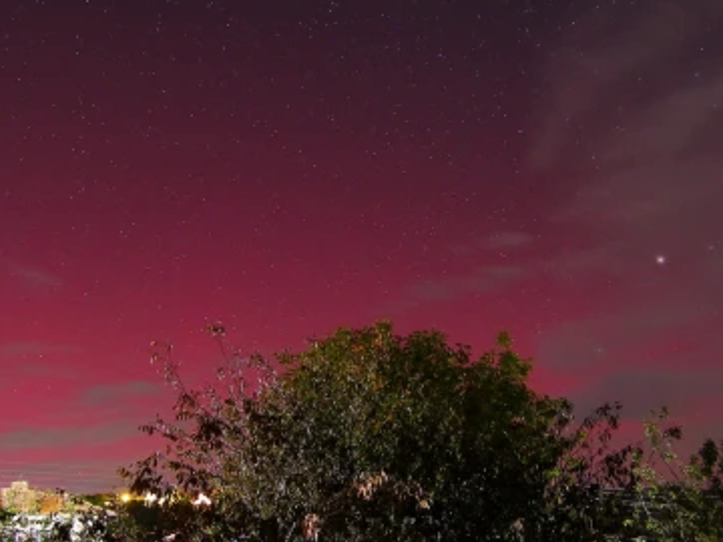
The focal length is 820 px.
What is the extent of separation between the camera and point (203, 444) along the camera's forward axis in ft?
36.0

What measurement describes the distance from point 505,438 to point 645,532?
2320 millimetres

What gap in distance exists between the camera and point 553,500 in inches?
390

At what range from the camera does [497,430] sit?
1139 centimetres

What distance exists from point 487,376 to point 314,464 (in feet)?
71.8

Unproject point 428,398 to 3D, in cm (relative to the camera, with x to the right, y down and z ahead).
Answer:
(96, 180, 1127)

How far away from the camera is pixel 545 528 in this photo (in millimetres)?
9805

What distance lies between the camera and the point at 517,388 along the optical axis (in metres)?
32.2

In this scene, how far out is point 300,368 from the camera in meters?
11.8

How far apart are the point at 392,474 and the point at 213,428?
2.56m

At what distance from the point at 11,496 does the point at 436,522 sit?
19521 millimetres

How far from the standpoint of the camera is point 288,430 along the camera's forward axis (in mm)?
10710

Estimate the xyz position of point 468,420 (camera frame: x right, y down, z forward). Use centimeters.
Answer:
(155, 216, 1147)

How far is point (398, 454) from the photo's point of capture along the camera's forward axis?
33.8 feet

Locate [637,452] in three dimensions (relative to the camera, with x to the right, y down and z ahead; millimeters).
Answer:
(3563, 2374, 10147)

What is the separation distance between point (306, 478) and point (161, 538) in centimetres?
186

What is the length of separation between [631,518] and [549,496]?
1.02 meters

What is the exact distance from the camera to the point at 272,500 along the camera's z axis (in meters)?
10.2
